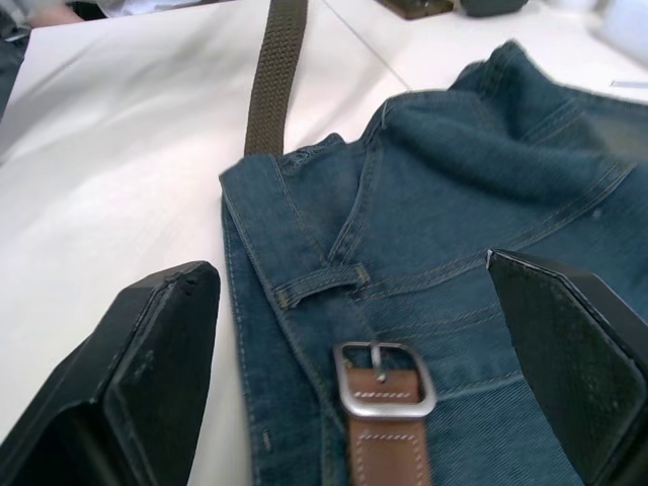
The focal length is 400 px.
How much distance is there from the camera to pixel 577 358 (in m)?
0.067

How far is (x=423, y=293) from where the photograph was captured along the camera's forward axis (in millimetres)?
225

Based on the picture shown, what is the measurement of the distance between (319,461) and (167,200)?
21.3 centimetres

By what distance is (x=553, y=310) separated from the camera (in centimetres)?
7.3

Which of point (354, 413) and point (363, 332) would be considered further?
point (363, 332)

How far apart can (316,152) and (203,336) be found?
0.754ft

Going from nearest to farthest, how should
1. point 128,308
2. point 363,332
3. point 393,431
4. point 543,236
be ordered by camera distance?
point 128,308 < point 393,431 < point 363,332 < point 543,236

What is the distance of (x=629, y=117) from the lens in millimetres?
360

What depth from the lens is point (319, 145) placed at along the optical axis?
0.308m

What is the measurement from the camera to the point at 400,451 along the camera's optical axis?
157 mm

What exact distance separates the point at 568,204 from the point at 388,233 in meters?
0.118

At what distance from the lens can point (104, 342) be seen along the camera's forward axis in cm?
6.0

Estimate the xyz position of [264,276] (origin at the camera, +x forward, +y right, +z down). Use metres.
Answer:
(0.220, -0.033, 0.019)

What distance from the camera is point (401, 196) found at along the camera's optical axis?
28.0cm

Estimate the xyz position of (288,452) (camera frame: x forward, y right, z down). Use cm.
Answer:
(17.0, -1.5, 9.0)

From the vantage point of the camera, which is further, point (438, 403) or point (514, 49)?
point (514, 49)

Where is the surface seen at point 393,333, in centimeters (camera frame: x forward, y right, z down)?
(20.4, 3.5, 4.7)

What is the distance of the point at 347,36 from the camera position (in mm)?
507

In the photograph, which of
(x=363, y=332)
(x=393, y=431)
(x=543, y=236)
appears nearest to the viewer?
(x=393, y=431)

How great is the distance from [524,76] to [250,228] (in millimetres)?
235

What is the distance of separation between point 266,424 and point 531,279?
0.462ft
